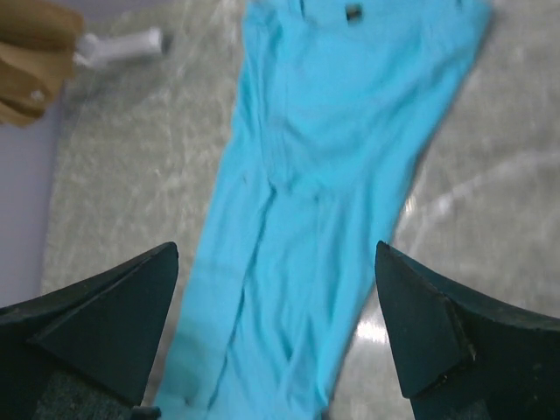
distance camera pixel (9,252)
I need it in millimeters.
690 mm.
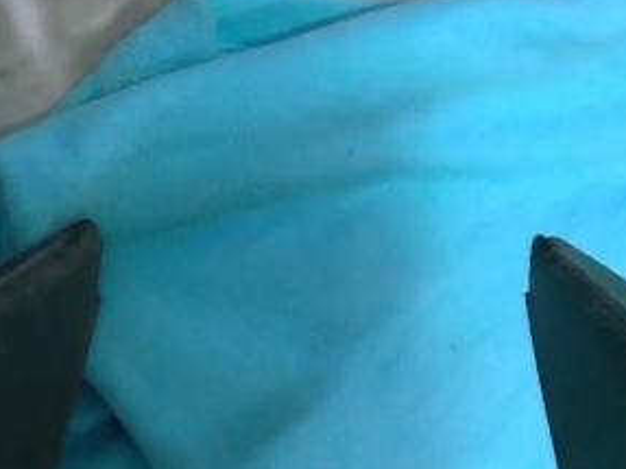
distance camera pixel (68,221)
I need it in millimeters.
149 mm.
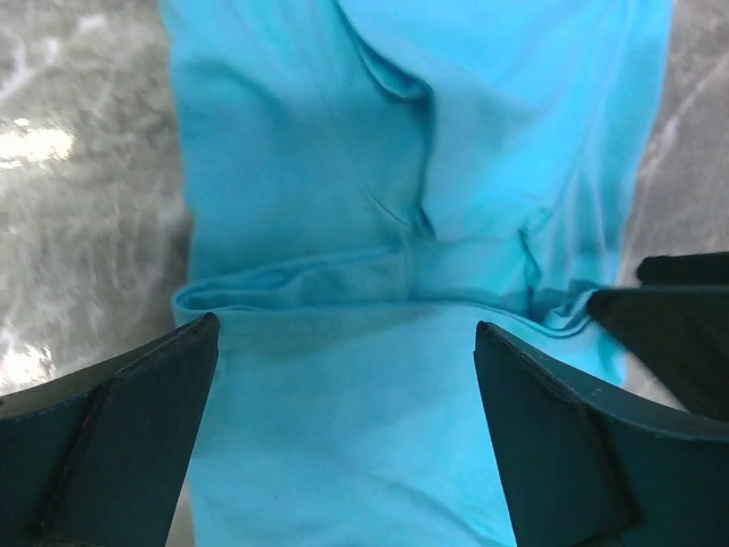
distance camera pixel (630,184)
I need it in millimeters.
249 mm.
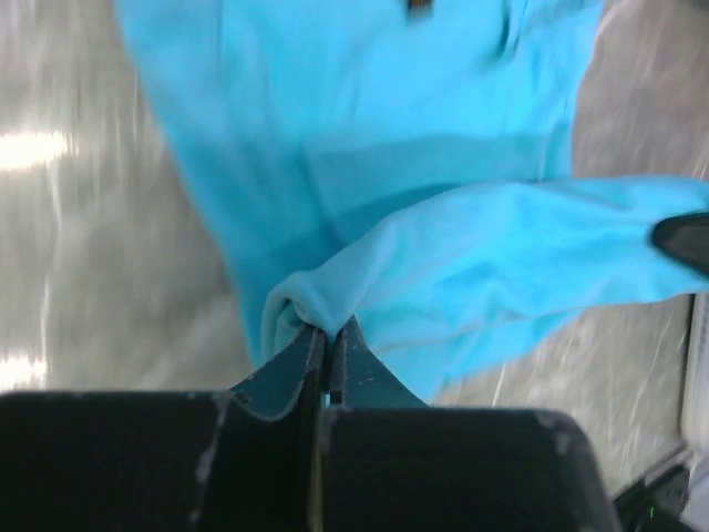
distance camera pixel (578,44)
I need it in millimeters.
287 mm.
